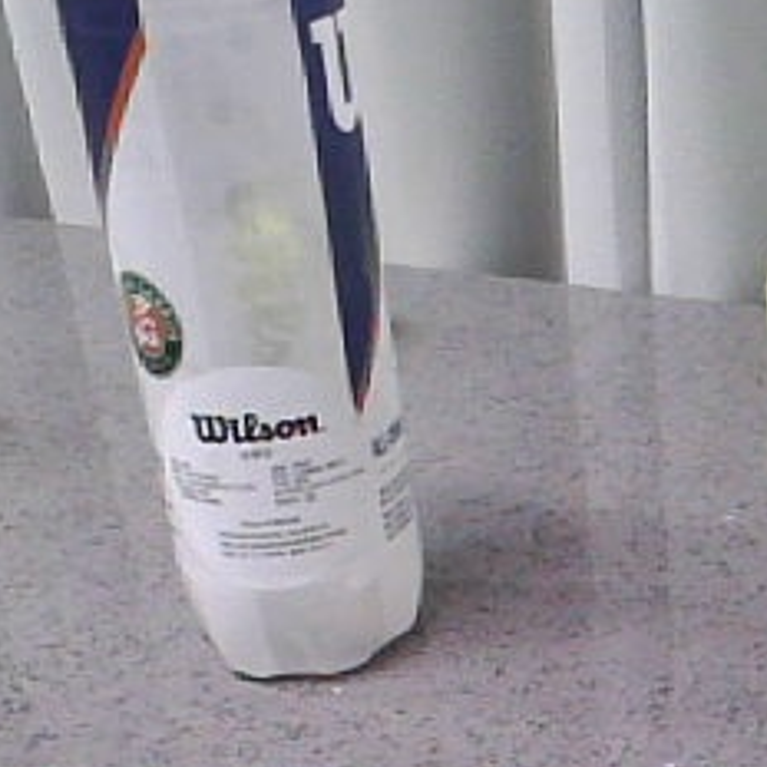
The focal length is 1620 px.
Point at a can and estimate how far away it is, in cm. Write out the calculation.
Pixel: (252, 309)
Opposite edges: (125, 326), (377, 272)
Size in pixels = √((377 − 125)² + (326 − 272)²) = 258 px
Real size ≈ 6.8 cm
Depth = focal length × real size ÷ size in pixels = 1620 × 6.8 ÷ 258 = 42.7 cm
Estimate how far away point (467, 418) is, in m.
0.656
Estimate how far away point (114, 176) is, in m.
0.408
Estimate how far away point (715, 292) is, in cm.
75.0
